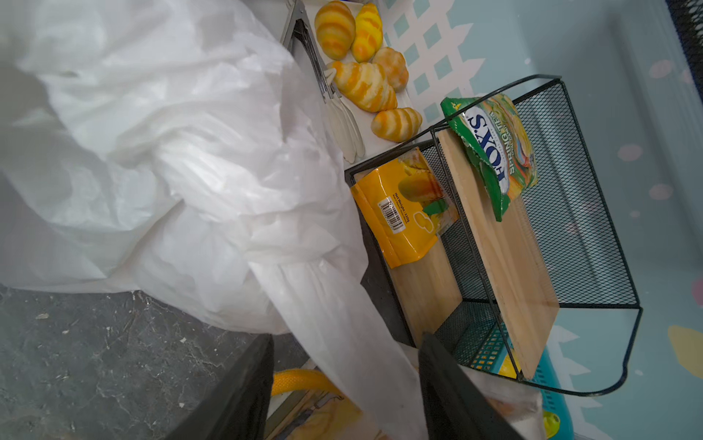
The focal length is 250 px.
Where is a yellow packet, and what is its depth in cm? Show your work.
Pixel: (406, 206)
Endpoints: (384, 164), (429, 249)
Size in the image = sqrt((429 - 384)^2 + (249 - 164)^2) = 96 px
Real size ≈ 12.8 cm
Depth = focal length * real size / size in the image = 250 * 12.8 / 96 = 33.3 cm
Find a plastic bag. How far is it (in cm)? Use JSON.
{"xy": [174, 188], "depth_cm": 7.5}
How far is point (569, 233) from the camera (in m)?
0.404
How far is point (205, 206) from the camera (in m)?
0.073
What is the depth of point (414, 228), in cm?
34.2
